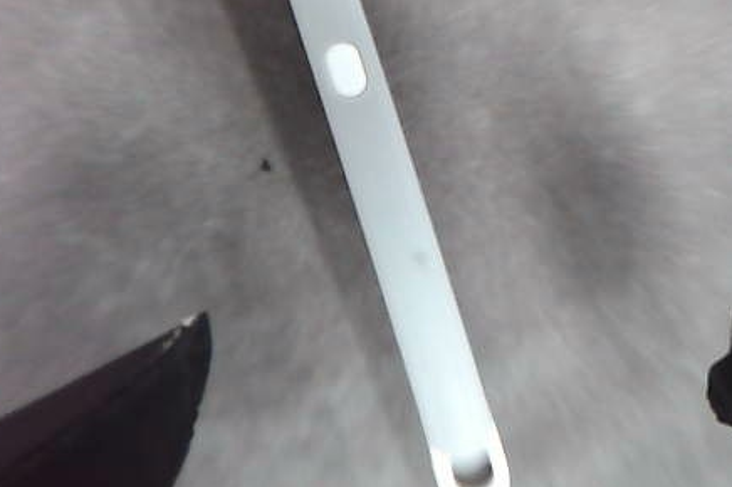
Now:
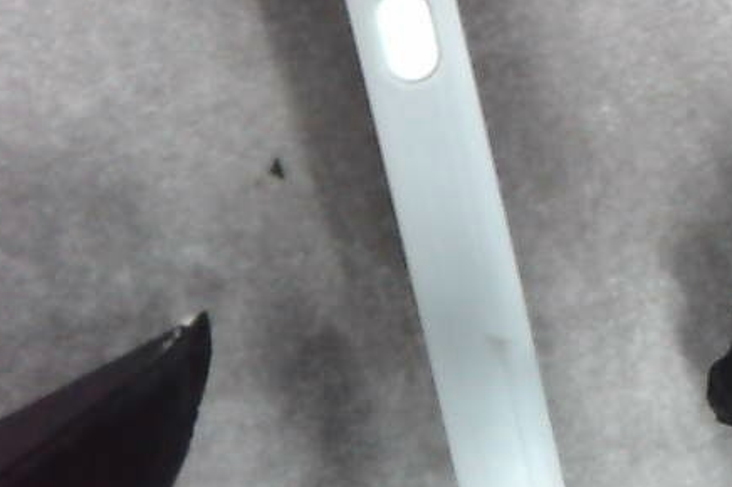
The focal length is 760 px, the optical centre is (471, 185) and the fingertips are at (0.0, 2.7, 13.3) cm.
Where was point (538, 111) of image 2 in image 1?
[436, 116]
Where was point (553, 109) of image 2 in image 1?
[446, 114]
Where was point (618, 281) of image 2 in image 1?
[498, 221]
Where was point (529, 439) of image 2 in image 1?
[444, 320]
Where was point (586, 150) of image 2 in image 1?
[470, 139]
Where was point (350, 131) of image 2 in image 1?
[313, 138]
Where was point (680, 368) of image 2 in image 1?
[543, 277]
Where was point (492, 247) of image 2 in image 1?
[411, 199]
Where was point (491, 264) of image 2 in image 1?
[410, 210]
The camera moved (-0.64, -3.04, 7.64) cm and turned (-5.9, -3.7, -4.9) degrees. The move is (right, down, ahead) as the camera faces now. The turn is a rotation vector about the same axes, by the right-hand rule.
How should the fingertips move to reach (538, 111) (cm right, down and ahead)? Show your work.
In image 1: (436, 116)
Lens distortion: small
With the camera's turn undone = (436, 116) rotated by (5.9, 3.7, 4.9) degrees = (494, 36)
Parallax in y = 36 − 111 = -75 px
Pixels from centre = 36 − 185 = -149 px
Depth = (focal length × move down − pixels from centre × move ahead) / parallax = (760 × (-3.04) − (-149) × 7.64) / (-75) = (-2310.4 − (-1138.36)) / (-75) = -1172.04 / (-75) = 15.6 cm
Right of the camera = (x − centre x) × depth / focal length = (538 − 471) × 15.6 / 760 = 1.4 cm
Down from the camera = (y − centre y) × depth / focal length = (111 − 185) × 15.6 / 760 = -1.5 cm
Offset = (right, down, depth) − fingertips = (1.4, -1.5, 15.6) − (0.0, 2.7, 13.3) = (1.4, -4.2, 2.3) cm
If I closed now, would that point be between the fingertips? no
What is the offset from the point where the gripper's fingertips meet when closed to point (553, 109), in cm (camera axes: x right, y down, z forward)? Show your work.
In image 1: (446, 114)
Lens distortion: small
With the camera's turn undone = (446, 114) rotated by (5.9, 3.7, 4.9) degrees = (505, 34)
Parallax in y = 34 − 109 = -75 px
Pixels from centre = 34 − 185 = -151 px
Depth = (focal length × move down − pixels from centre × move ahead) / parallax = (760 × (-3.04) − (-151) × 7.64) / (-75) = (-2310.4 − (-1153.64)) / (-75) = -1156.76 / (-75) = 15.4 cm
Right of the camera = (x − centre x) × depth / focal length = (553 − 471) × 15.4 / 760 = 1.7 cm
Down from the camera = (y − centre y) × depth / focal length = (109 − 185) × 15.4 / 760 = -1.5 cm
Offset = (right, down, depth) − fingertips = (1.7, -1.5, 15.4) − (0.0, 2.7, 13.3) = (1.7, -4.2, 2.1) cm
If I closed now, would that point be between the fingertips? no
